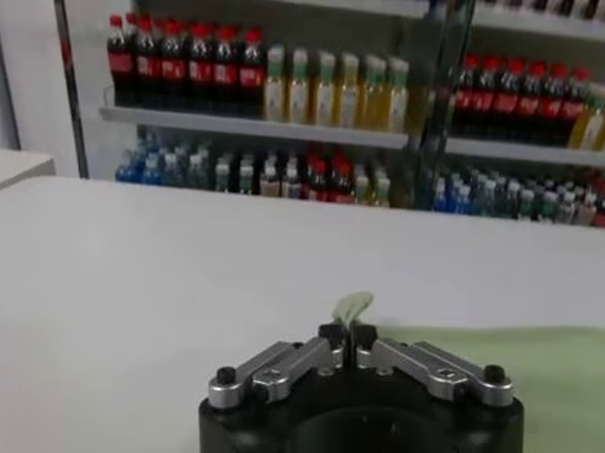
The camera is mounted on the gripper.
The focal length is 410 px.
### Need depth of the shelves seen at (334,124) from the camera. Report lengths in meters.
approximately 1.214 meters

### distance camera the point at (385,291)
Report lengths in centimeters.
approximately 29.9 centimeters

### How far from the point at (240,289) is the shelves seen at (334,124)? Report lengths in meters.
approximately 1.003 meters

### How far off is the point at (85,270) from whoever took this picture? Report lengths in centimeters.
approximately 28.9 centimeters

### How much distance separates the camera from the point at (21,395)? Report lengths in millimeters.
approximately 192 millimeters

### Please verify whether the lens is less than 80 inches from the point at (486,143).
yes

